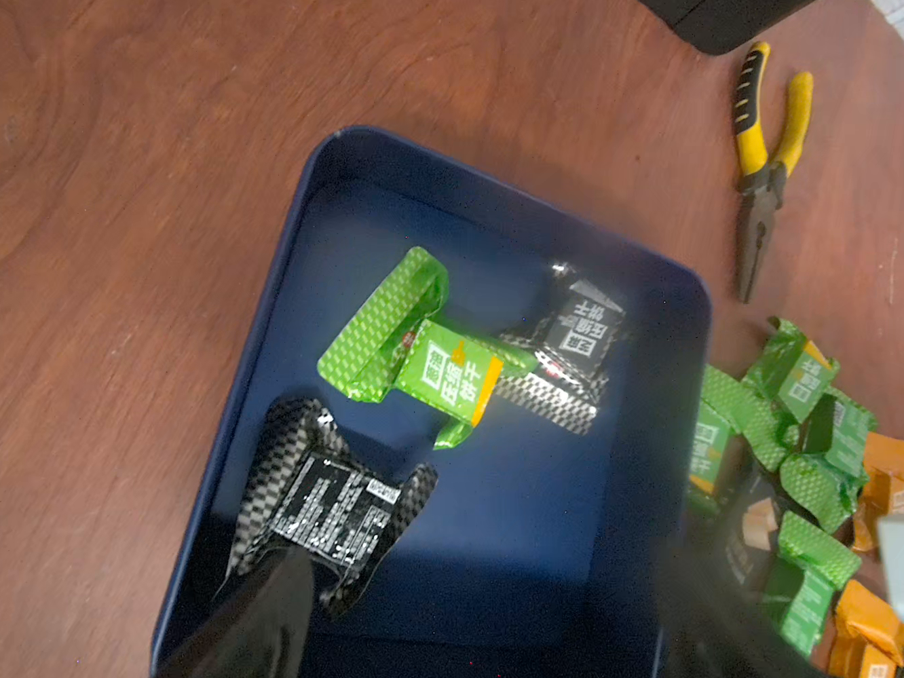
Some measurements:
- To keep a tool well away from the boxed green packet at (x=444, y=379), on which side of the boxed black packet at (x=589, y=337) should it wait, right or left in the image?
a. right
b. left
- a
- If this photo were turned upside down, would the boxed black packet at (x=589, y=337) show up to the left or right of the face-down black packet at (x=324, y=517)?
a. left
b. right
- a
